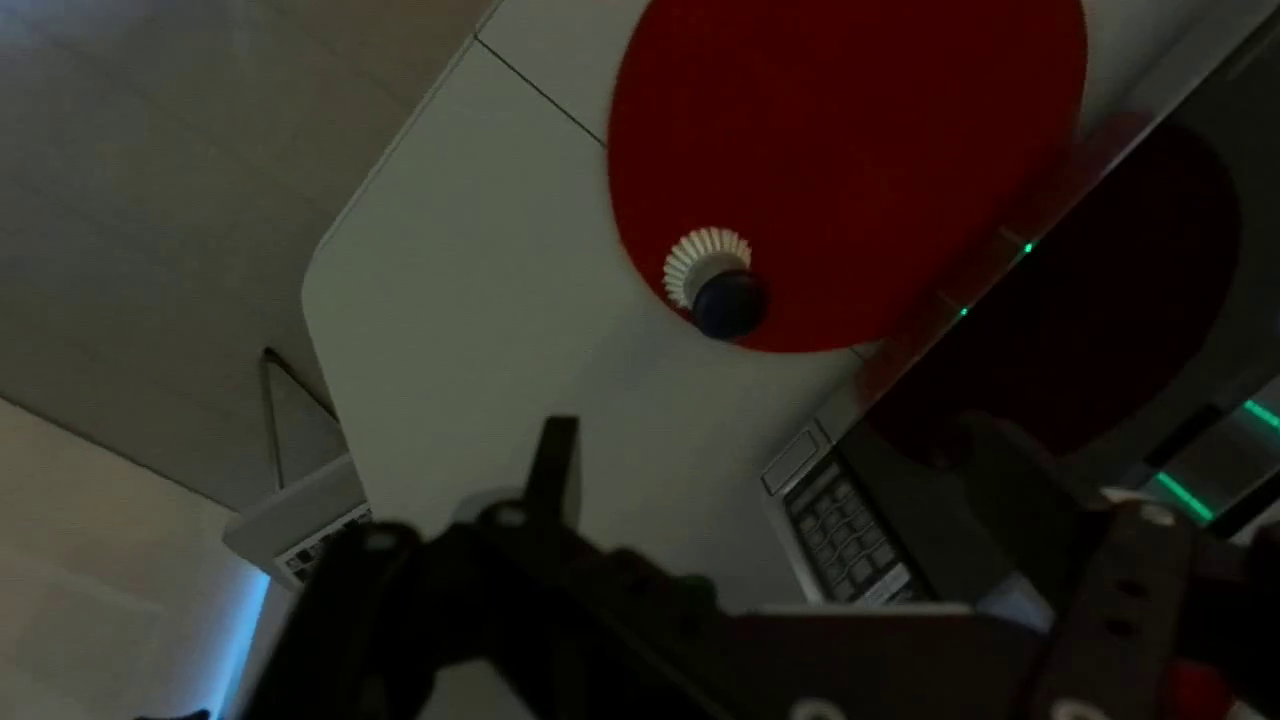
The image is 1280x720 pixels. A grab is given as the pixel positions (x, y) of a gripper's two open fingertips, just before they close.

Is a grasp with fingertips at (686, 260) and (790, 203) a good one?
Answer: No

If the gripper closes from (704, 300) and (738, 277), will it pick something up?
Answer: No

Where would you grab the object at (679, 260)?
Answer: [[676, 316], [766, 261]]

